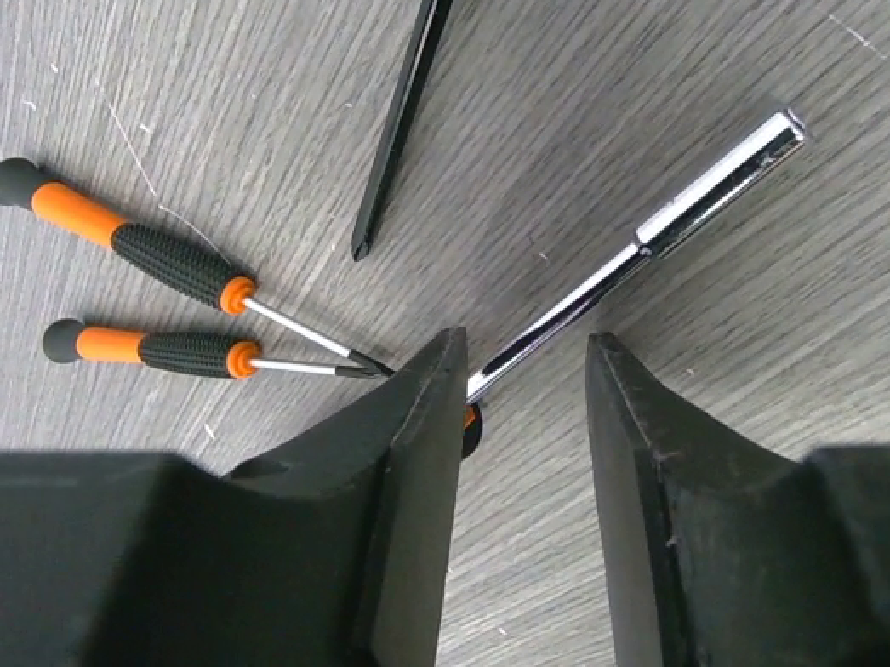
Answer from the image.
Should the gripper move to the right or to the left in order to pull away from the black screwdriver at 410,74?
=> right
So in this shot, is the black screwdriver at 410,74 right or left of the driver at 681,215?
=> left
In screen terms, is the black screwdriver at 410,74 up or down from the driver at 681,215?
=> up
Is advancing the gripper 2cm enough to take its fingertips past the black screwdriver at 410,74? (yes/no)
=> no
